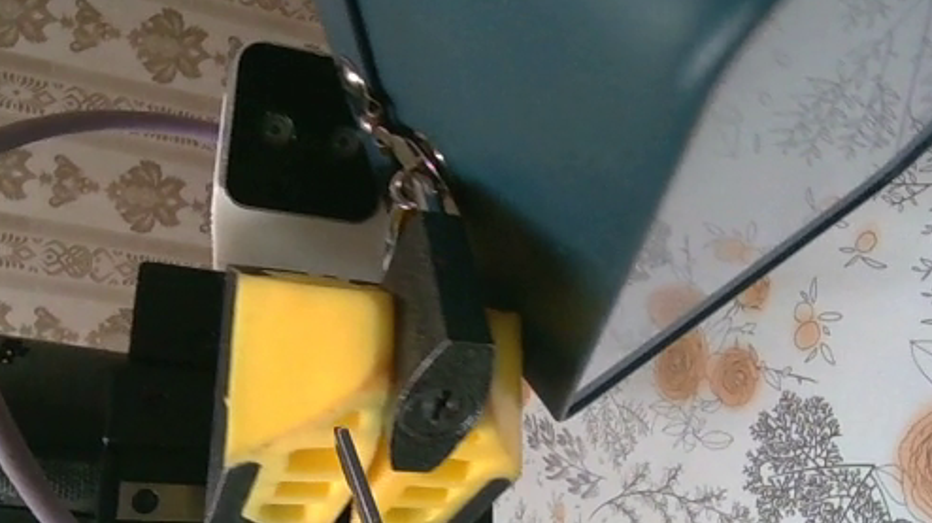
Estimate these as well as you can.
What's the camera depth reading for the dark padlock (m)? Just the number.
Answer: 0.101
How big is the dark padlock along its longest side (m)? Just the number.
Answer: 0.040
